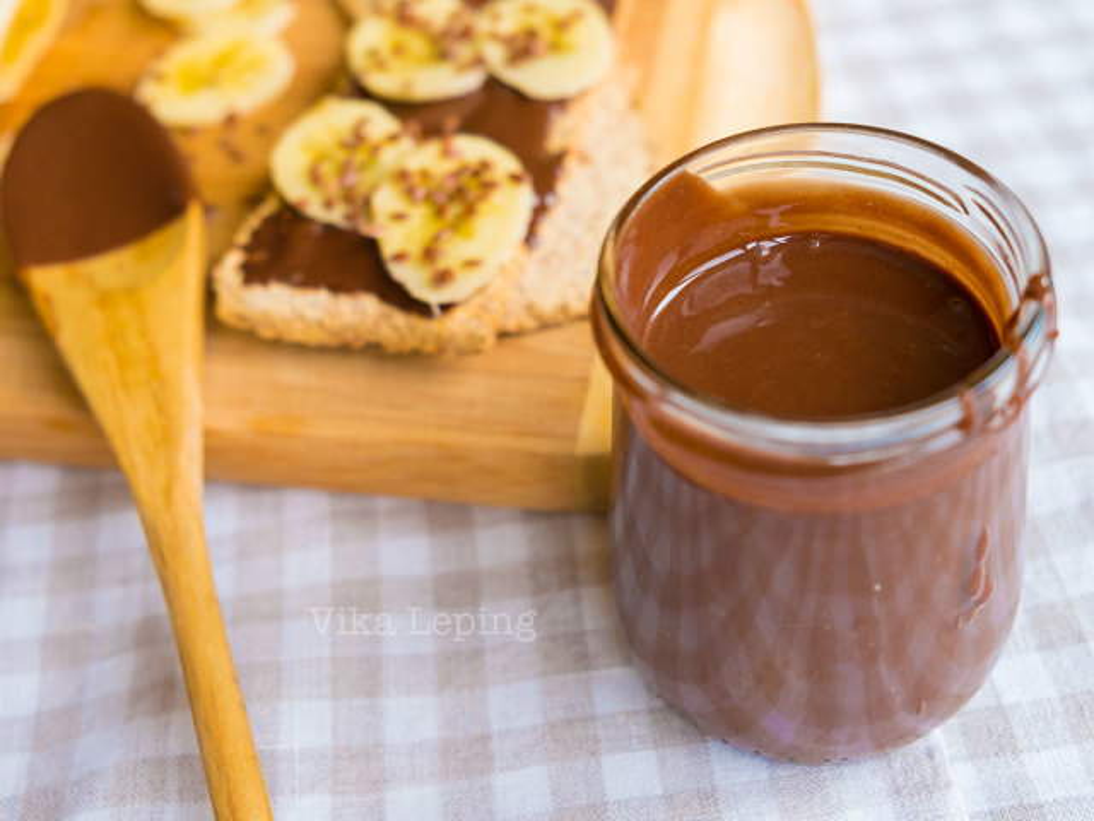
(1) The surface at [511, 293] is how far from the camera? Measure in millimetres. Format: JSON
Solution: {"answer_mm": 418}
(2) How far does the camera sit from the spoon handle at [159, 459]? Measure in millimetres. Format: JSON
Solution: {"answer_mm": 387}
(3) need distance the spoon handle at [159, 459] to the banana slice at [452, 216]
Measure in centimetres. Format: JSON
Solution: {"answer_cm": 8.8}
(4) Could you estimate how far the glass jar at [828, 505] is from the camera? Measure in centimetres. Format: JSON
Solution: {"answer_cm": 29.5}
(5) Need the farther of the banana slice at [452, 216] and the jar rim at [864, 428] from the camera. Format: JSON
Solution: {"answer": "banana slice"}
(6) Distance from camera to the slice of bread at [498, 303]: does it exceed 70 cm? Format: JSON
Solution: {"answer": false}
